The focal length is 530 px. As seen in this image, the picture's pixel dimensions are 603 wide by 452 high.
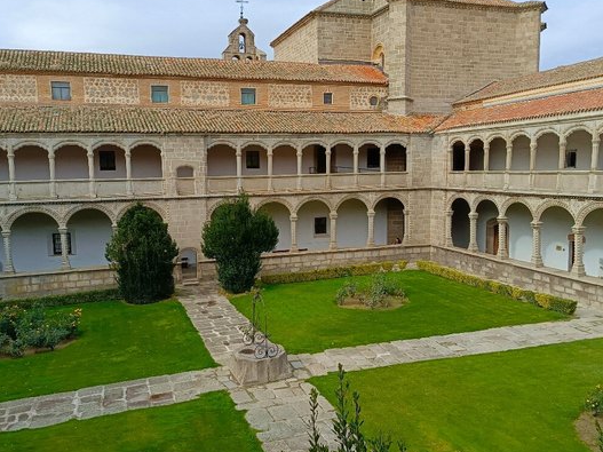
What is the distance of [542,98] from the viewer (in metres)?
23.0

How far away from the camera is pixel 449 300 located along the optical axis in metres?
20.5

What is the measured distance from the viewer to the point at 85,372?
13.7 m

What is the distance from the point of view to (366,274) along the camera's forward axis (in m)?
25.5

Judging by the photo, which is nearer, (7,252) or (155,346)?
(155,346)

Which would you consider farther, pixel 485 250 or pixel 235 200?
pixel 485 250

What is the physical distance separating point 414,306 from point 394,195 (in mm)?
8879

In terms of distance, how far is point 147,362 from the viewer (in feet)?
47.2

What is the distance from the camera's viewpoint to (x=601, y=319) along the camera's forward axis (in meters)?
17.3

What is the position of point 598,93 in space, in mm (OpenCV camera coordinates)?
(11116, -4964, 19956)

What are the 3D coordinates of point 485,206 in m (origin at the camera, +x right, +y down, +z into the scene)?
(9.48, -1.00, 27.33)

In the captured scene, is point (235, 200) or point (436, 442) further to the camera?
point (235, 200)

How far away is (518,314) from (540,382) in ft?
20.0

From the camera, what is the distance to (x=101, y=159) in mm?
24428

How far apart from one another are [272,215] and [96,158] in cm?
897

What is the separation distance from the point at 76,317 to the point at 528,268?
17101 millimetres

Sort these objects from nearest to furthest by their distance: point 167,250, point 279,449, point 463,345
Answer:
point 279,449 < point 463,345 < point 167,250

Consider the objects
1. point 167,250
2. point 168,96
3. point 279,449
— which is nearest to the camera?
point 279,449

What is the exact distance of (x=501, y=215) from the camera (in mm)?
23148

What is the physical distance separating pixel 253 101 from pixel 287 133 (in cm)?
418

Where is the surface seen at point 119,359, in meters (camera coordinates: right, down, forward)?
(-5.10, 3.75, 14.61)

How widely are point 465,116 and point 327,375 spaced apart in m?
18.3

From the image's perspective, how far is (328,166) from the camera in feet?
84.1
